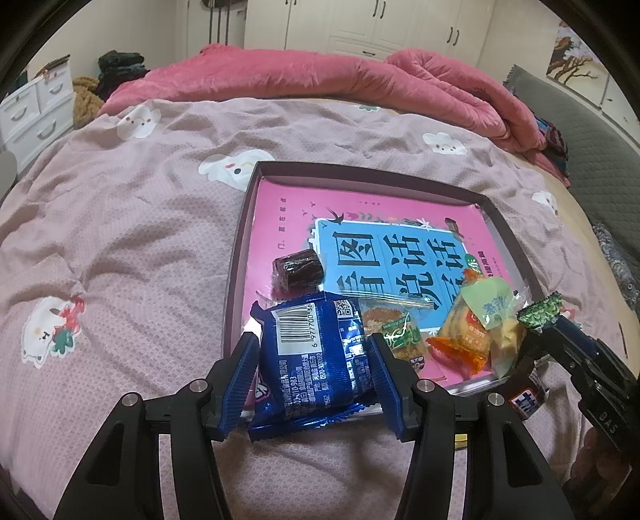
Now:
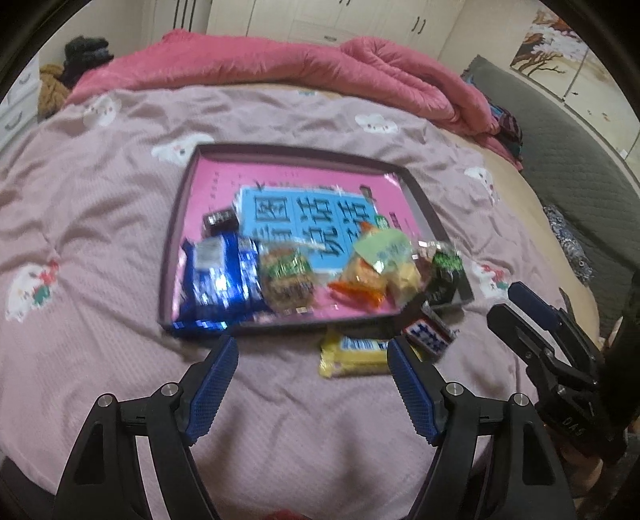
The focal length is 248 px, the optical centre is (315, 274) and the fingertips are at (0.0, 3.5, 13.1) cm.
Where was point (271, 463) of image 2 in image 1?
out of view
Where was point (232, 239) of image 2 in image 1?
[326, 306]
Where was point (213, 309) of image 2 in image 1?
[309, 409]
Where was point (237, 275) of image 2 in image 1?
[340, 359]
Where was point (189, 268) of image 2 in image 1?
[269, 348]
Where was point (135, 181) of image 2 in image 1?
[179, 205]
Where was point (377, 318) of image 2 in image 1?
[487, 389]
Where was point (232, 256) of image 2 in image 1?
[330, 331]
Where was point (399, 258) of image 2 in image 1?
[504, 312]
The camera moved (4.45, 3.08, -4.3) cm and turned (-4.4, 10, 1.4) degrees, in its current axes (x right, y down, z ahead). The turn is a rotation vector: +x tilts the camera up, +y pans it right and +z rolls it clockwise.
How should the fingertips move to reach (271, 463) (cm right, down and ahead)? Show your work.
In image 1: out of view, so can't triangulate
Depth ~ 13.8 cm
Right of the camera ~ -3.1 cm
Down from the camera ~ 13.6 cm
Offset = (right, down, depth) - fingertips = (-3.1, 13.6, 13.8) - (0.0, 3.5, 13.1) = (-3.1, 10.1, 0.7) cm
Between the fingers? no
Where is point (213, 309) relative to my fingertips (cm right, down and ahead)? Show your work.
In image 1: (309, 409)
Lens distortion: too large to triangulate
Depth ~ 14.6 cm
Right of the camera ~ -6.4 cm
Down from the camera ~ 2.2 cm
Offset = (right, down, depth) - fingertips = (-6.4, 2.2, 14.6) - (0.0, 3.5, 13.1) = (-6.4, -1.3, 1.5) cm
Between the fingers? no
